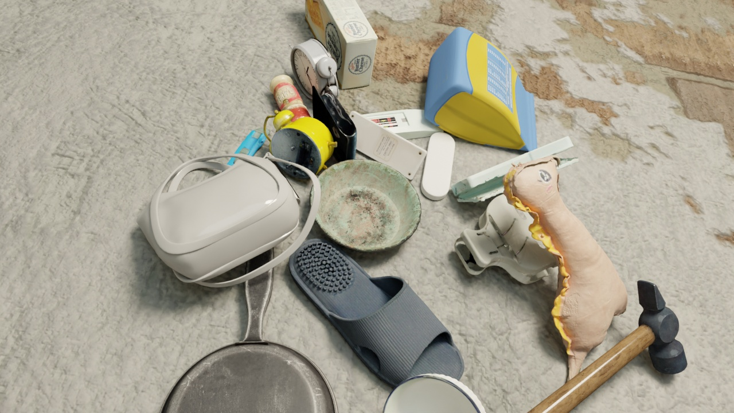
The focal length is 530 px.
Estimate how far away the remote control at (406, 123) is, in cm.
86.6
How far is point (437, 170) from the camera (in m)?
0.829
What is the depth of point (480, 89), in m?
0.843
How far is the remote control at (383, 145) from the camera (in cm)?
81.9
